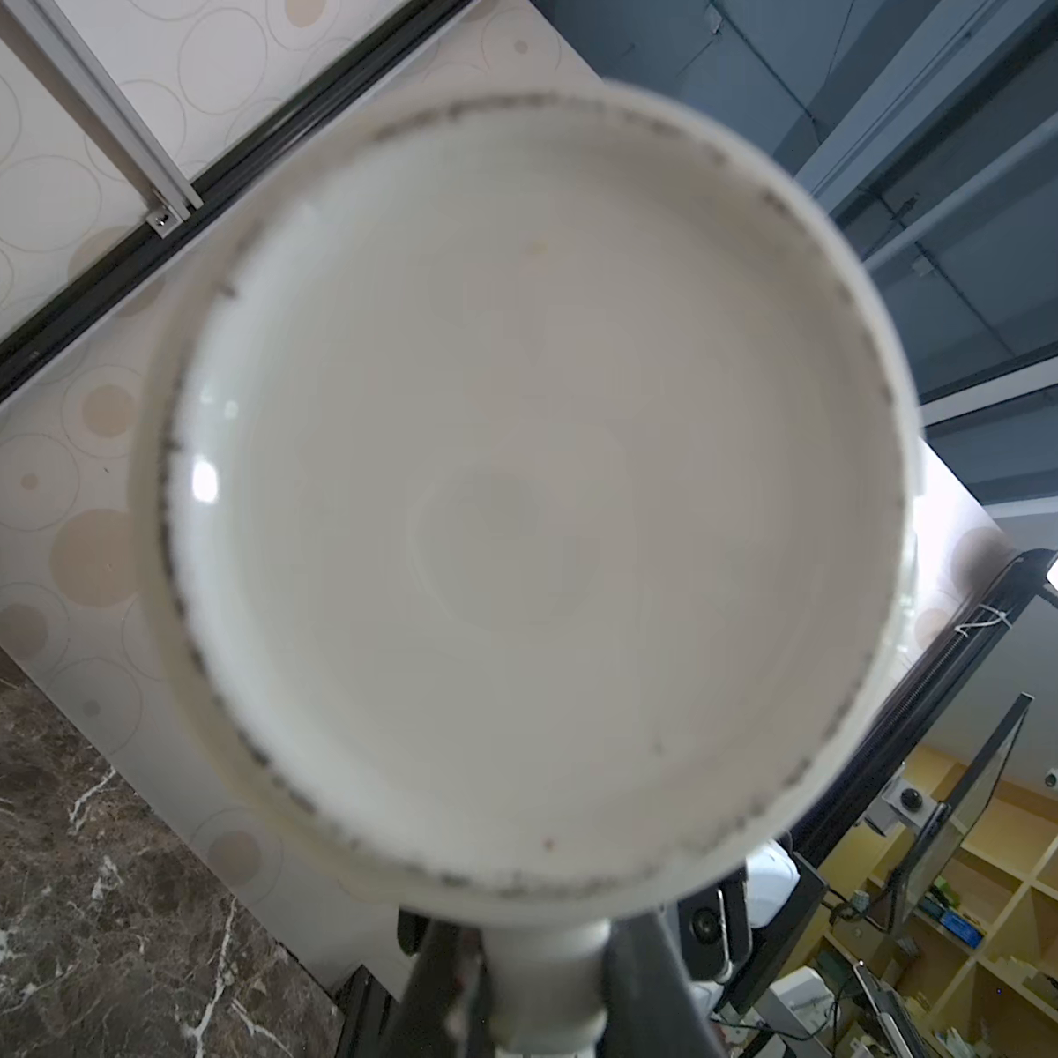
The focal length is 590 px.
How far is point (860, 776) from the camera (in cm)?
72.2
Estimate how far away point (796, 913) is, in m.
0.434
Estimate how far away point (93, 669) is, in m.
0.662
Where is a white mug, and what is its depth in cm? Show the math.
Position in the image: (521, 475)
Edges: (227, 216), (827, 783)
Size in pixels = sqrt((827 - 227)^2 + (783 - 216)^2) = 826 px
True size: about 7.3 cm
Depth = focal length * true size / size in pixels = 590 * 7.3 / 826 = 5.2 cm
